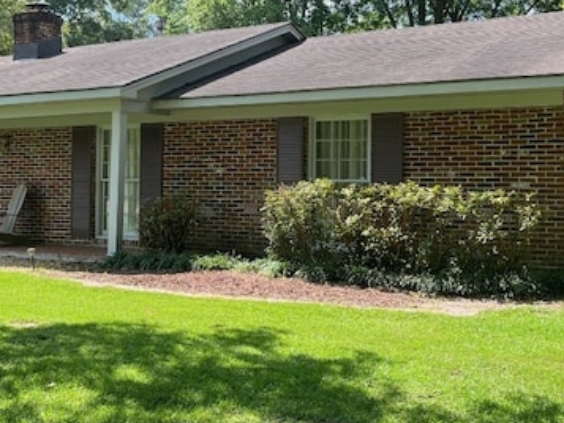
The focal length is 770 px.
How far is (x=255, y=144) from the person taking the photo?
11.8 meters

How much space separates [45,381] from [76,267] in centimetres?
658

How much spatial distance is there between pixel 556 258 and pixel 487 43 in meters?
3.57

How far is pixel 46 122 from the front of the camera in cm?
1347

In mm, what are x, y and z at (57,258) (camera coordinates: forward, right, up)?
(11638, -3429, -720)

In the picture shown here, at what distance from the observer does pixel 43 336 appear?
614cm

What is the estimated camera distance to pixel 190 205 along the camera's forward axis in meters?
11.6

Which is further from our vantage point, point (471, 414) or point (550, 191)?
point (550, 191)

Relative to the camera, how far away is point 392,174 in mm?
10670

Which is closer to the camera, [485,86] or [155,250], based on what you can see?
[485,86]

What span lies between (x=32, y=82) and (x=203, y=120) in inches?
127

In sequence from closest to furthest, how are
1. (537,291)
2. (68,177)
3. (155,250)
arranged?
(537,291)
(155,250)
(68,177)

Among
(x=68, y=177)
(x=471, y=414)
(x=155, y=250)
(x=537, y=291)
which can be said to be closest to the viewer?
(x=471, y=414)

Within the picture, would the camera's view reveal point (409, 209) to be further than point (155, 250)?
No

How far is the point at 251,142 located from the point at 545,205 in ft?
14.0

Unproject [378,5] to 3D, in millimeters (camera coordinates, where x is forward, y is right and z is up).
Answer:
(31928, 3974, 8524)

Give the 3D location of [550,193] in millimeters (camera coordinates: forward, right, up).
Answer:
(9856, 3259, 240)

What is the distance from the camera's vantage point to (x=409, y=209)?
31.7 ft

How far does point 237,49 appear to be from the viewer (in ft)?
45.6

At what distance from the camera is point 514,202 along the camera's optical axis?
30.9ft

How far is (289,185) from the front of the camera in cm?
1139

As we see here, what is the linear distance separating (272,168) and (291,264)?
188 centimetres

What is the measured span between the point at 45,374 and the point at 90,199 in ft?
28.3
